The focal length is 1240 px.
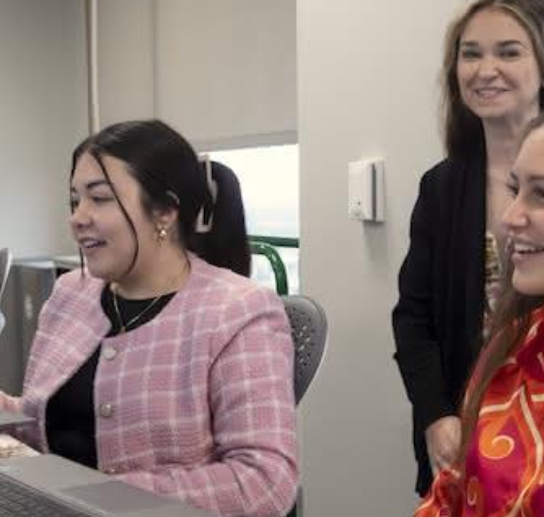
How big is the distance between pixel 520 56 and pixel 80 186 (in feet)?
2.51

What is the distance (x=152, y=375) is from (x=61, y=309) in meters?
0.30

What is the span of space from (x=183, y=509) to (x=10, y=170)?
19.3ft

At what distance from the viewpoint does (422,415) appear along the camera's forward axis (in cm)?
216

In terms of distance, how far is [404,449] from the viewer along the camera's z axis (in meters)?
2.60

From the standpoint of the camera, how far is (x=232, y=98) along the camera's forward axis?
16.5 feet

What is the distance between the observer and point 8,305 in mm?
6041

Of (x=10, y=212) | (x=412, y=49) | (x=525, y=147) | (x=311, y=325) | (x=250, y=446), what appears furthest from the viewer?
(x=10, y=212)

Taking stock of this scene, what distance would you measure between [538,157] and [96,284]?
0.85 meters

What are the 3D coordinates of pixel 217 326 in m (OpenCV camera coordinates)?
(-0.08, 0.10, 1.79)

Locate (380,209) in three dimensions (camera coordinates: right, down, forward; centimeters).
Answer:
(23, -10, 265)

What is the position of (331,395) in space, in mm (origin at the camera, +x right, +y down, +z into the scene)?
(137, 316, 2854)

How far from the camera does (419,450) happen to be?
2278mm

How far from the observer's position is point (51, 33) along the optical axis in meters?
6.76

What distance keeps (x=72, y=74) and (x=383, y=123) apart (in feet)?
14.2

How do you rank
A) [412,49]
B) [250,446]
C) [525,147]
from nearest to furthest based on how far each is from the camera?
[525,147]
[250,446]
[412,49]

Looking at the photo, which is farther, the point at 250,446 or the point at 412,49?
the point at 412,49

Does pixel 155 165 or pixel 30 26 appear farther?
pixel 30 26

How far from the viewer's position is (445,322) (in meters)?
2.20

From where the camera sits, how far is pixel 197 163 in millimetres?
2037

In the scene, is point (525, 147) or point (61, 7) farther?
point (61, 7)

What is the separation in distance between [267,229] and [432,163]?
243 centimetres

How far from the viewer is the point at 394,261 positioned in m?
2.62
